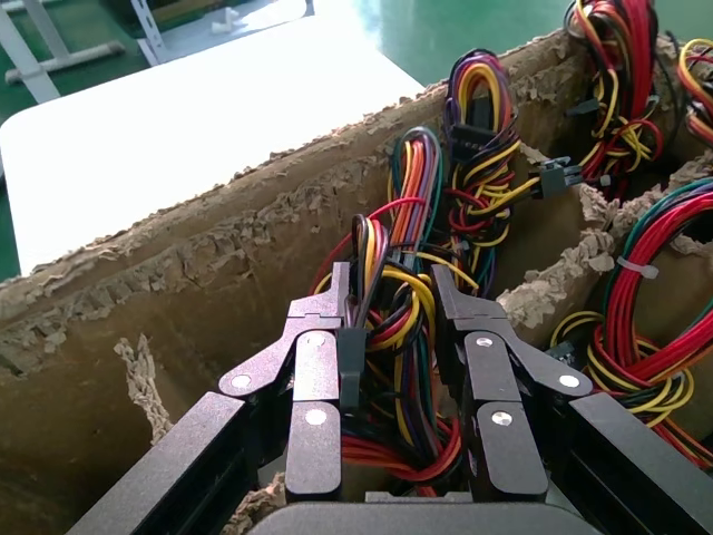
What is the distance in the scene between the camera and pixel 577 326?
20.5 cm

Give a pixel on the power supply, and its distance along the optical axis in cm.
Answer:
(400, 336), 13.1 cm

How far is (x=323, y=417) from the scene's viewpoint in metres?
0.085

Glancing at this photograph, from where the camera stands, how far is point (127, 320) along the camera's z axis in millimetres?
194

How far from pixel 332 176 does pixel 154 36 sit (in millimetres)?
1365

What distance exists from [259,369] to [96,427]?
0.528 feet

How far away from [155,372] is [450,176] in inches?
5.88

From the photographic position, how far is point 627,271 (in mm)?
190

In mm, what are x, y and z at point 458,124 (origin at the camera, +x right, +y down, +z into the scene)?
(44, -62, 211)

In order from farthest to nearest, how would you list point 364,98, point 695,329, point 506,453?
1. point 364,98
2. point 695,329
3. point 506,453

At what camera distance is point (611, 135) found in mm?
245

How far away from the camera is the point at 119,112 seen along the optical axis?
0.757 metres

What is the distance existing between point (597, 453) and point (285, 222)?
6.16 inches

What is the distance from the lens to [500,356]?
101 mm

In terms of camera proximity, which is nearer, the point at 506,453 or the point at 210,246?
the point at 506,453

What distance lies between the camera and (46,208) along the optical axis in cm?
62.7

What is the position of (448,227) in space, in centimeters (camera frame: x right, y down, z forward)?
(4.2, -1.8, 22.0)
